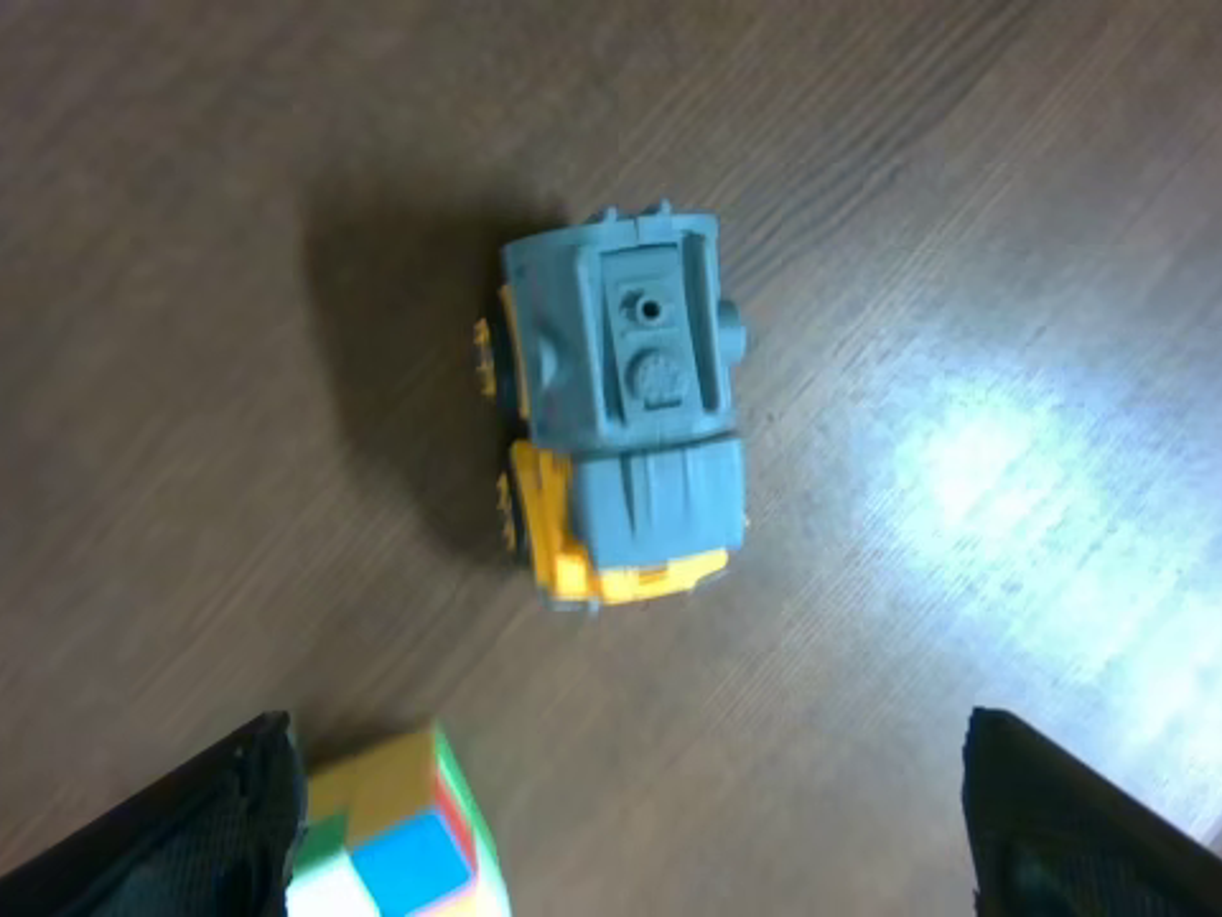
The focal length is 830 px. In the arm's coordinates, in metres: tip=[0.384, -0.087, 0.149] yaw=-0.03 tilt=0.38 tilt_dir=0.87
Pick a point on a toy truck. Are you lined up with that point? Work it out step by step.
Toy truck: pixel (609, 334)
Spot straight below the gripper: (486, 507)
Offset right in the image ≈ 0.022 m
Offset up in the image ≈ 0.050 m
Image right, in the arm's axes = (cos(yaw), sin(yaw)) = (cos(-0.03), sin(-0.03)) = (1.000, -0.030)
Image up, in the arm's axes = (-sin(yaw), cos(yaw)) = (0.030, 1.000)
Move = offset right * image right + offset up * image up = 0.022 * (1.000, -0.030) + 0.050 * (0.030, 1.000) = (0.024, 0.049) m
Goal = tip + move = (0.384, -0.087) + (0.024, 0.049) = (0.408, -0.038) m
Distance to move = sqrt(0.024^2 + 0.049^2) = 0.055 m
Lined up (within 0.02 m)? 0.055 >= 0.02, so no
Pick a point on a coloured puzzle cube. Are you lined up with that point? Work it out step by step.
Coloured puzzle cube: pixel (395, 857)
Spot straight below the gripper: (486, 507)
Offset right in the image ≈ -0.028 m
Offset up in the image ≈ -0.077 m
Image right, in the arm's axes = (cos(yaw), sin(yaw)) = (cos(-0.03), sin(-0.03)) = (1.000, -0.030)
Image up, in the arm's axes = (-sin(yaw), cos(yaw)) = (0.030, 1.000)
Move = offset right * image right + offset up * image up = -0.028 * (1.000, -0.030) + (-0.077) * (0.030, 1.000) = (-0.030, -0.076) m
Goal = tip + move = (0.384, -0.087) + (-0.030, -0.076) = (0.354, -0.163) m
Distance to move = sqrt((-0.030)^2 + (-0.076)^2) = 0.082 m
Lined up (within 0.02 m)? 0.082 >= 0.02, so no
